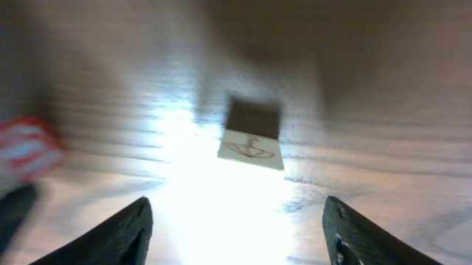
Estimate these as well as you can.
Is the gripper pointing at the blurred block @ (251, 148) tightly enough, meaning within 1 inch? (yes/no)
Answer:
Yes
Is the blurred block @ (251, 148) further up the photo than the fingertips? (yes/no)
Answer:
Yes.
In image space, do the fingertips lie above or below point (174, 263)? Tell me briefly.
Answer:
The fingertips appear above point (174, 263) in the picture.
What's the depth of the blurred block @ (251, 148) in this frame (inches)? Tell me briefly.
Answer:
That's 5 inches.
